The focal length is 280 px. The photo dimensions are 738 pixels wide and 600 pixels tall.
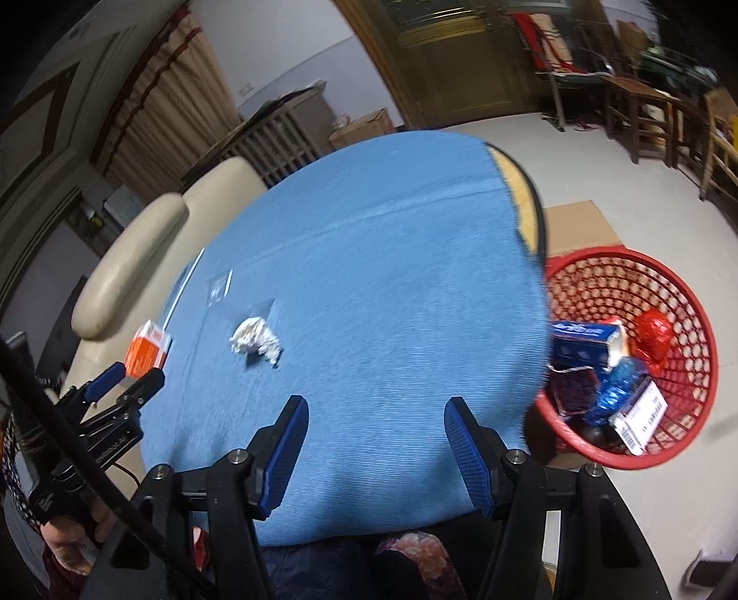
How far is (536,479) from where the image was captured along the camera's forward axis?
0.06 m

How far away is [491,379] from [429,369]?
0.05 metres

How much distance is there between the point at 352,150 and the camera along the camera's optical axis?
2.108ft

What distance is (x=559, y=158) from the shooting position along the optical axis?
1.19 m

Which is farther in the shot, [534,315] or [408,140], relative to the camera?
[408,140]

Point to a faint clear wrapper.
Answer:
(218, 288)

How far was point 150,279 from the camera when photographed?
0.61 metres

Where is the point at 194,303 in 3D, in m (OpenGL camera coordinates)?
(-0.396, 0.046, -0.534)

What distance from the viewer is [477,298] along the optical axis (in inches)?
8.86

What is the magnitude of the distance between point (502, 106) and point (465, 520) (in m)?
2.77

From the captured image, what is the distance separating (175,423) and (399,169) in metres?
0.55

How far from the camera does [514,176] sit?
0.977 feet

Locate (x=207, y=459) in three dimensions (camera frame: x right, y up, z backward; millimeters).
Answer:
(-191, -155, -258)

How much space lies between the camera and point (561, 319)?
0.30m

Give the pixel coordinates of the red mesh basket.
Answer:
(645, 351)

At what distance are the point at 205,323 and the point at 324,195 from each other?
1.092ft

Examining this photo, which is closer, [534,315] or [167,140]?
[534,315]

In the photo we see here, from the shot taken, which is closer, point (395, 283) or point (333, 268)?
point (395, 283)

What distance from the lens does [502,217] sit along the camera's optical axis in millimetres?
265
